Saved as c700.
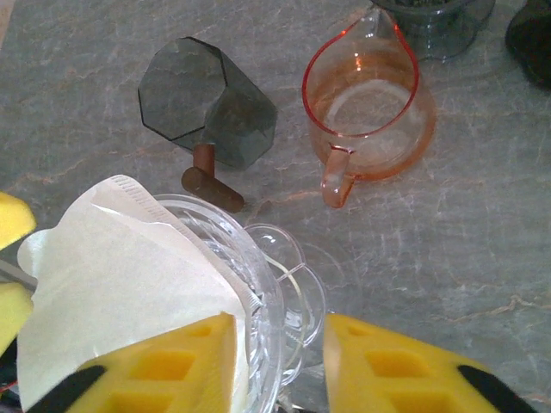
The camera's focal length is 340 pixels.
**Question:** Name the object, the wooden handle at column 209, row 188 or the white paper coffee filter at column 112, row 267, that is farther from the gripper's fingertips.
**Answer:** The wooden handle

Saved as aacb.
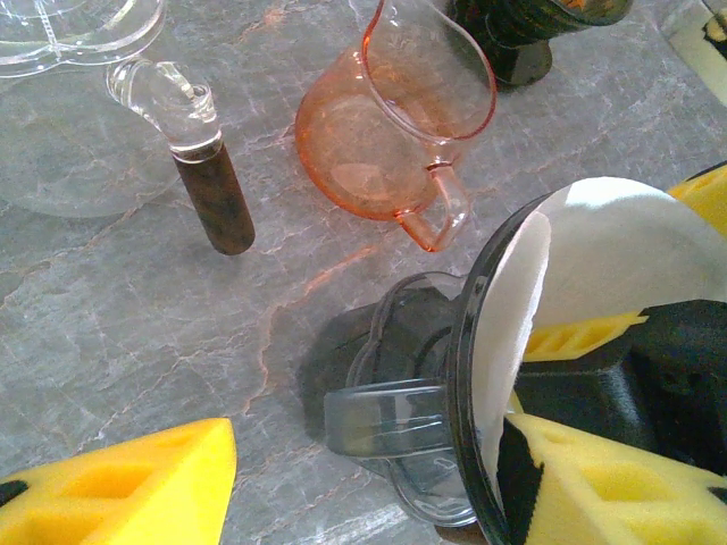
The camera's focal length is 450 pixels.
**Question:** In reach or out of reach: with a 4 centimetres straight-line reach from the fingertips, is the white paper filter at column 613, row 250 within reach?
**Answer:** No

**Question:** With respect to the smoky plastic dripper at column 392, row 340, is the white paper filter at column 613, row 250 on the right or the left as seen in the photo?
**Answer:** Right

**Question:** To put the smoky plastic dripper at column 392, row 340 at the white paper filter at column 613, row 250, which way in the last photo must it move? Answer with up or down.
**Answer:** Up

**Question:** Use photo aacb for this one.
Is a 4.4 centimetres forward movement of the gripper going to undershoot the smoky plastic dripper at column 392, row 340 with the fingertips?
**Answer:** Yes

